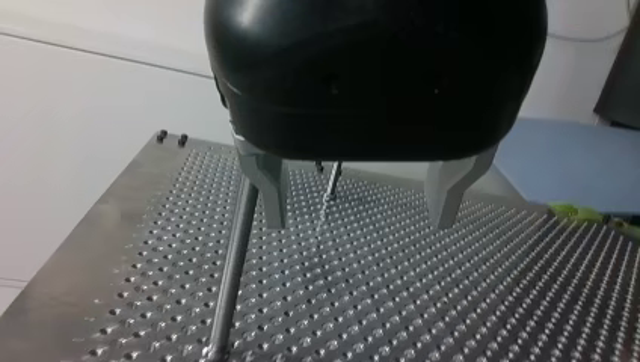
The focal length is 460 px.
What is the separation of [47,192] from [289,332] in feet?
3.572

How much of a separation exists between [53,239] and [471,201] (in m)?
1.086

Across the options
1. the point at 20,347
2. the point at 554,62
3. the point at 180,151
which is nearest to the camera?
the point at 20,347

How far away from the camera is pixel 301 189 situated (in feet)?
2.023

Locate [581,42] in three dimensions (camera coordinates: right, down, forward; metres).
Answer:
(0.783, -0.465, 1.404)

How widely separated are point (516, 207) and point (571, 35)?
89.7 cm

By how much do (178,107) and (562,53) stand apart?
1140 mm

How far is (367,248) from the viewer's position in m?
0.495

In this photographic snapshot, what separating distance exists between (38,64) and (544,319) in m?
1.140

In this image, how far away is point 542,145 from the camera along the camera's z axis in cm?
113.9

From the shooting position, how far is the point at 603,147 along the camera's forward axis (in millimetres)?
1166

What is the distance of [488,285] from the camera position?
477mm

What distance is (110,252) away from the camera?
0.373 m

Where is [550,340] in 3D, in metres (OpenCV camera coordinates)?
(0.199, 0.128, 0.408)

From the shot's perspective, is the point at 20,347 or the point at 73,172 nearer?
the point at 20,347

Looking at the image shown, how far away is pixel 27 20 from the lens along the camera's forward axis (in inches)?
44.64

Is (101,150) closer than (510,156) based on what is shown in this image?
No

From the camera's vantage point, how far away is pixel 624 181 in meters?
0.983

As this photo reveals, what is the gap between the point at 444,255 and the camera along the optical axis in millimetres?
522

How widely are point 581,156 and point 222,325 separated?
106.8 cm

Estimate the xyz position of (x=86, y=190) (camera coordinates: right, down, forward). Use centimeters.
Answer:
(-61.5, -1.2, 118.8)

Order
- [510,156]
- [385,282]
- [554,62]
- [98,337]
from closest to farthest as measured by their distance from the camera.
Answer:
[98,337], [385,282], [510,156], [554,62]

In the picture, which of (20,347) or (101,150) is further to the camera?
(101,150)
